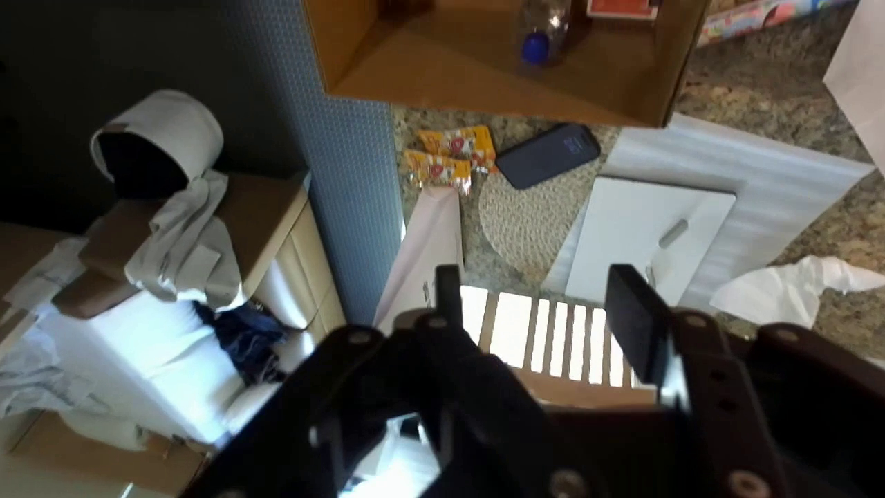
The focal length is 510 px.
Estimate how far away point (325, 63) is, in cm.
57.2
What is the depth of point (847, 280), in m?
0.76
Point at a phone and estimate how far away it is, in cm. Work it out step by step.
Pixel: (563, 147)
Opposite edges: (502, 174), (592, 135)
Span in pixels = √((592 − 502)² + (174 − 135)²) = 98 px
Physical span ≈ 14.8 cm
Distance from the camera = focal length × physical span / span in pixels = 510 × 14.8 / 98 = 77.0 cm
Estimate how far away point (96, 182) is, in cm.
270.4
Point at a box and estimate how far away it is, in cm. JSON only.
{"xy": [413, 52], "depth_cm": 66.2}
